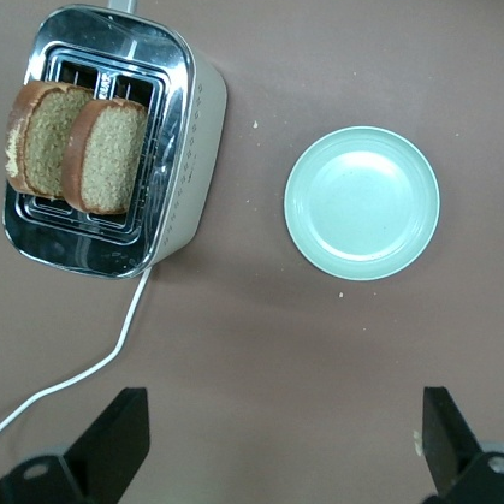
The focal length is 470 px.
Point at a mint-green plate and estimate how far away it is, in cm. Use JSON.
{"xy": [362, 202], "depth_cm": 61.3}
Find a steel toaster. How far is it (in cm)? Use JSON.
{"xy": [111, 52], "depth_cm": 42.0}
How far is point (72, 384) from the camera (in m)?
0.650
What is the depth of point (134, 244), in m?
0.445
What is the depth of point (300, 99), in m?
0.605
